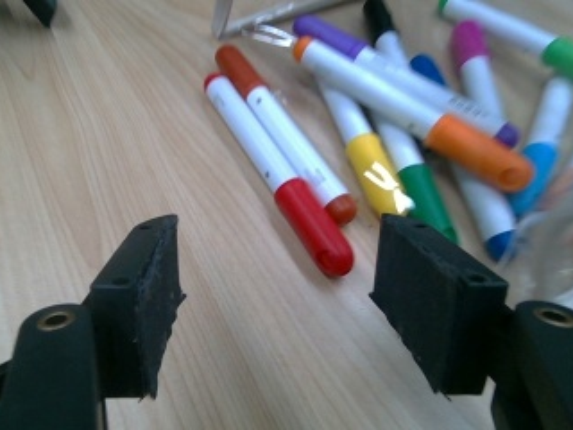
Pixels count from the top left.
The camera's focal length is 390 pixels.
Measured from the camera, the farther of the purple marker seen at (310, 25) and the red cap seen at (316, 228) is the purple marker.
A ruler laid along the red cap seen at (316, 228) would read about five centimetres.
